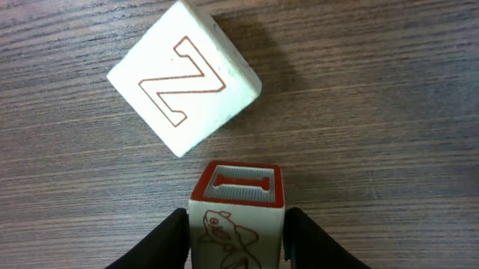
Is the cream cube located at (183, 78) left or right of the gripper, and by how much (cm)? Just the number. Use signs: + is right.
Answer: -1.3
